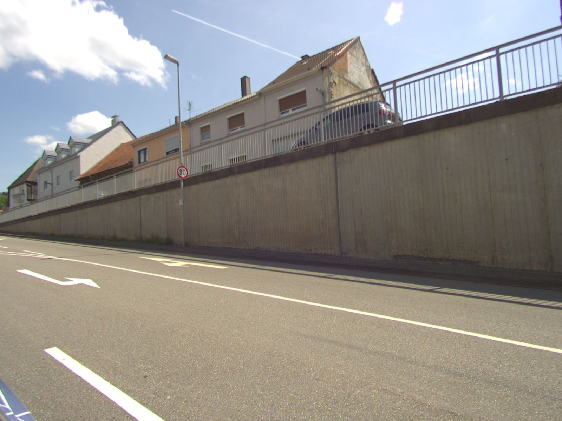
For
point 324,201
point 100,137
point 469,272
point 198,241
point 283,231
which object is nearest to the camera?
point 469,272

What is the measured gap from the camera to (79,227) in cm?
2360

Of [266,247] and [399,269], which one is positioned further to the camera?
[266,247]

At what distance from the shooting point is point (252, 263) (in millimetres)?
10485

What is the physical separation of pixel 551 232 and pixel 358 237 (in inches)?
175

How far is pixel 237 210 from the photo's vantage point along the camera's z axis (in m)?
13.6

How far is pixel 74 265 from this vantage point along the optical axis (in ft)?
35.1

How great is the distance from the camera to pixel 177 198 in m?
16.2

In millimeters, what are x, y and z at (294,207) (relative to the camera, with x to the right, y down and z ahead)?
(463, -85, 11760)

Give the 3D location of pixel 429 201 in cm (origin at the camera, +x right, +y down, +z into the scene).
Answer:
(377, -21, 902)

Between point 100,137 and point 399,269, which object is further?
point 100,137

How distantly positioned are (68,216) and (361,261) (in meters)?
23.4

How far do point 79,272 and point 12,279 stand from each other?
58.6 inches

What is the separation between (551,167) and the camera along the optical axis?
751 cm

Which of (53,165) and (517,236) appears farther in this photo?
(53,165)

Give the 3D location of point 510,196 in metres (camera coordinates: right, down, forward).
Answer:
(5.10, -0.30, 7.92)

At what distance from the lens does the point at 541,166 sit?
299 inches

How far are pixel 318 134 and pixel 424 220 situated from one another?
4657 mm

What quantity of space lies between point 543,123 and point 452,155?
1849 millimetres

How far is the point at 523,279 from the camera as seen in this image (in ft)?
22.5

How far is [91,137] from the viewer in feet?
160

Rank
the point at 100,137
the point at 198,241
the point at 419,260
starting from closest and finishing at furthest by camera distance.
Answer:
1. the point at 419,260
2. the point at 198,241
3. the point at 100,137

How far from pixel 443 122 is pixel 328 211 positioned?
13.0ft
